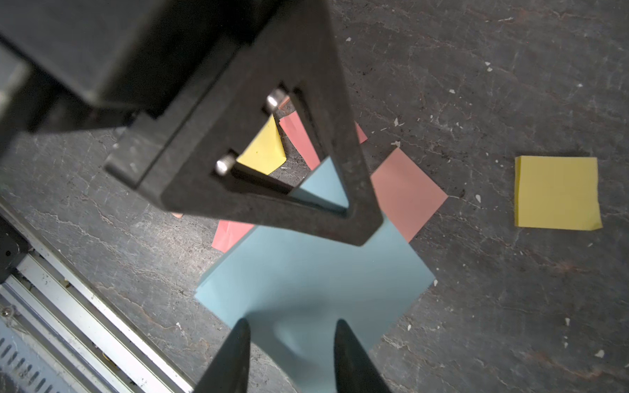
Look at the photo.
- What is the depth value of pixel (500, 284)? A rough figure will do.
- 12in from the camera.
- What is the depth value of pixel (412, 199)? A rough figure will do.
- 11in from the camera.
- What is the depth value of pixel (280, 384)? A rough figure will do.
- 11in from the camera.
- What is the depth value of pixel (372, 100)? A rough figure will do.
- 12in from the camera.
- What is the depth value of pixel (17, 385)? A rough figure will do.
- 10in from the camera.
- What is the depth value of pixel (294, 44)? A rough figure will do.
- 2in from the camera.
